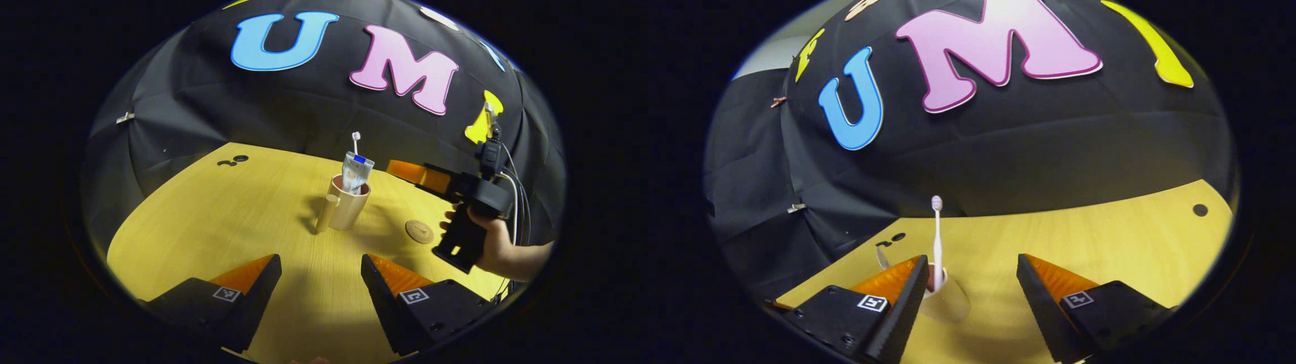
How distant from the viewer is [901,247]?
47.7 centimetres

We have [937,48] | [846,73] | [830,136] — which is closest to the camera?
[937,48]

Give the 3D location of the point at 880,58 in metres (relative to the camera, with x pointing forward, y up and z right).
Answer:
(0.300, 0.344, -0.220)

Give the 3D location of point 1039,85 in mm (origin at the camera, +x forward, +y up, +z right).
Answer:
(266, 197, 125)

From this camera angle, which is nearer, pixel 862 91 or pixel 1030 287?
pixel 1030 287

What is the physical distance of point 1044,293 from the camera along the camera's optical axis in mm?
80

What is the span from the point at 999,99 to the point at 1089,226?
0.34m

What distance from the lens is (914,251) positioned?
0.44 m

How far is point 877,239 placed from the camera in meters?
0.57

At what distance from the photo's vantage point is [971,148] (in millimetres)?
391

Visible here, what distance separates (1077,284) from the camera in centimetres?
8.1

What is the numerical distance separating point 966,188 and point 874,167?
31.9 cm

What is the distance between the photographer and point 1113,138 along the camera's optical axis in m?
0.27

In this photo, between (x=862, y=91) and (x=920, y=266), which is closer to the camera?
(x=920, y=266)

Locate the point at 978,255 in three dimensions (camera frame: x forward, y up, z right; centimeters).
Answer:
(35.7, -17.9, 1.6)

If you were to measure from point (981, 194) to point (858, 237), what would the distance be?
2.304 ft

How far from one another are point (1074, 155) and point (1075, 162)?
0.057ft

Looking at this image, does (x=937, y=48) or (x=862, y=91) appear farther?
(x=862, y=91)

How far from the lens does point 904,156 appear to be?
18.13 inches

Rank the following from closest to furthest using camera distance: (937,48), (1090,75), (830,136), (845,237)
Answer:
(1090,75)
(937,48)
(830,136)
(845,237)

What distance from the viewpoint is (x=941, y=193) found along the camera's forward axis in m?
0.52

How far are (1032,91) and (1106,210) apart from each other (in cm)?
32.8

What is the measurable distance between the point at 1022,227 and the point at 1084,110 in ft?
1.05
